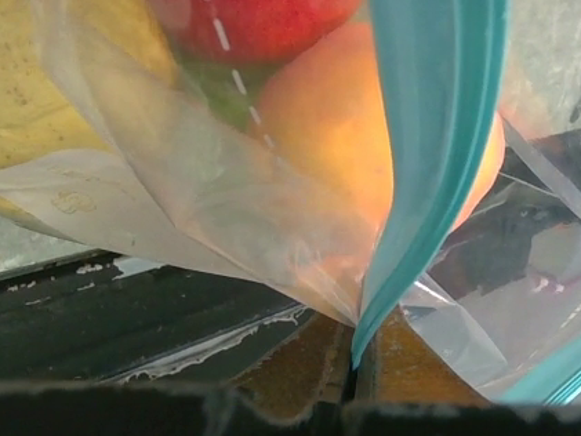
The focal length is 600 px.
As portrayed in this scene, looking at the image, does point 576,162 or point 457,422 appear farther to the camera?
point 576,162

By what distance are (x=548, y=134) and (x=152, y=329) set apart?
0.361 m

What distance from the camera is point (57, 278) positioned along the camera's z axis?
29.1cm

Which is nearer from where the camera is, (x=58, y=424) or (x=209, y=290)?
(x=58, y=424)

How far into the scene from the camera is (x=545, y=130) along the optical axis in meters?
0.485

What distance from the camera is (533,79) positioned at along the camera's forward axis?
1.487ft

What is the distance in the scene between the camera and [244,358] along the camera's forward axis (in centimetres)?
36.3

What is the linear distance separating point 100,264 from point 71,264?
1.3cm

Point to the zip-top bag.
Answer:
[155, 155]

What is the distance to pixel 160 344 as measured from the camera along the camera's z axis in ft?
1.082

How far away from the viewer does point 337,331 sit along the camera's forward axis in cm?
10.2

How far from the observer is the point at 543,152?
1.587ft

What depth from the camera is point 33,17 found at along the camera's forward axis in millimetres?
206

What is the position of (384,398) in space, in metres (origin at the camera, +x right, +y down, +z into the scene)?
(0.012, 0.023, 0.075)

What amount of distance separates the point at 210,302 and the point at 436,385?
27.2 centimetres

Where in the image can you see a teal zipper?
[424, 86]

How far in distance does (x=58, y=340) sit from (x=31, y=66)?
0.141 metres

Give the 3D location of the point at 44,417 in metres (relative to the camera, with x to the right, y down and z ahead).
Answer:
(-0.013, 0.011, 0.036)

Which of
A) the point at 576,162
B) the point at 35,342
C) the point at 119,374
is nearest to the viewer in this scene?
the point at 35,342
